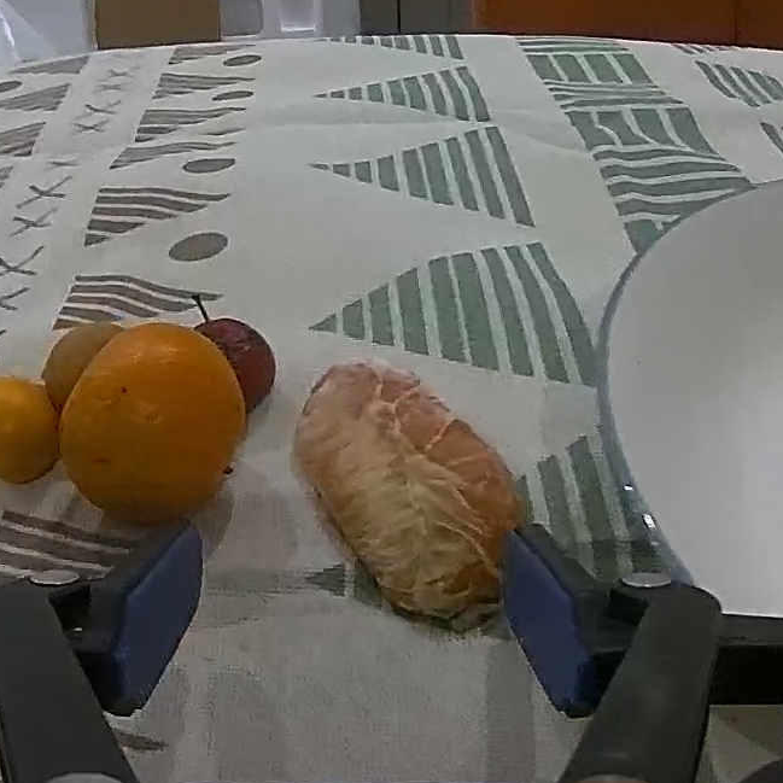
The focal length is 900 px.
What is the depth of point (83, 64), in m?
0.456
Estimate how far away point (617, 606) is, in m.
0.095
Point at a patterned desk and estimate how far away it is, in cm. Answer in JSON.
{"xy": [385, 202], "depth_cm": 29.5}
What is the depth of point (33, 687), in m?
0.071
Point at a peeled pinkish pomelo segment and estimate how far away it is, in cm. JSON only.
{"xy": [405, 491], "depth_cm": 18.3}
